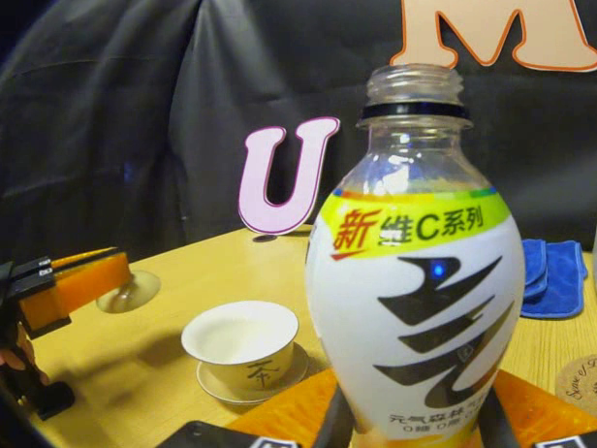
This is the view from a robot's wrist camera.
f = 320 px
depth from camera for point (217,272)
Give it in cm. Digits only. 52.7
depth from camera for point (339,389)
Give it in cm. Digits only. 10.8
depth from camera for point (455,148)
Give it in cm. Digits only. 7.1
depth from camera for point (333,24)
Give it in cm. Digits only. 54.5
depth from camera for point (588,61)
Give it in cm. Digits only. 26.5
